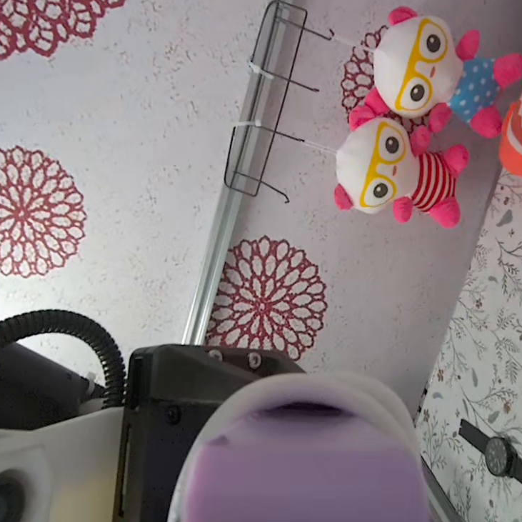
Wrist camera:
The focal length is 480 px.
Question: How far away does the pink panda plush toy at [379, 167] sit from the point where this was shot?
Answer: 649 millimeters.

